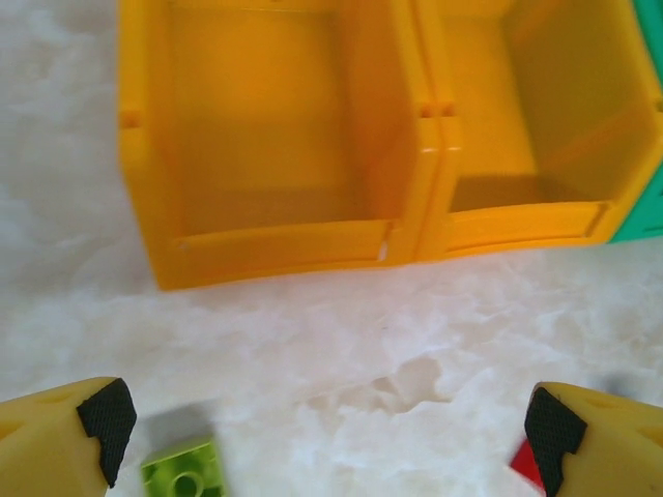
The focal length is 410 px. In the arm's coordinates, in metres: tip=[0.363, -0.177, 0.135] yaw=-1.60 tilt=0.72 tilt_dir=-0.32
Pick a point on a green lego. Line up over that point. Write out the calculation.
Green lego: at (188, 475)
Where the gripper would land: (269, 371)
Gap right in the picture ≈ -0.036 m
Gap up in the picture ≈ -0.043 m
Picture right, in the arm's axes = (cos(yaw), sin(yaw)) = (cos(-1.60), sin(-1.60)) = (-0.029, -1.000)
Picture up, in the arm's axes = (-sin(yaw), cos(yaw)) = (1.000, -0.029)
Move = gap right × picture right + gap up × picture up = -0.036 × (-0.029, -1.000) + (-0.043) × (1.000, -0.029) = (-0.042, 0.037) m
Target = tip + move = (0.363, -0.177) + (-0.042, 0.037) = (0.321, -0.140) m
Length of the move = √((-0.042)² + 0.037²) = 0.056 m
Lined up before moving (within 0.02 m)? 0.056 ≥ 0.02, so no
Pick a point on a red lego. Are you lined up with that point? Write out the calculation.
Red lego: at (525, 462)
Where the gripper would land: (269, 371)
Gap right in the picture ≈ 0.140 m
Gap up in the picture ≈ -0.049 m
Picture right, in the arm's axes = (cos(yaw), sin(yaw)) = (cos(-1.60), sin(-1.60)) = (-0.029, -1.000)
Picture up, in the arm's axes = (-sin(yaw), cos(yaw)) = (1.000, -0.029)
Move = gap right × picture right + gap up × picture up = 0.140 × (-0.029, -1.000) + (-0.049) × (1.000, -0.029) = (-0.053, -0.139) m
Target = tip + move = (0.363, -0.177) + (-0.053, -0.139) = (0.310, -0.316) m
Length of the move = √((-0.053)² + (-0.139)²) = 0.149 m
Lined up (within 0.02 m)? 0.149 ≥ 0.02, so no
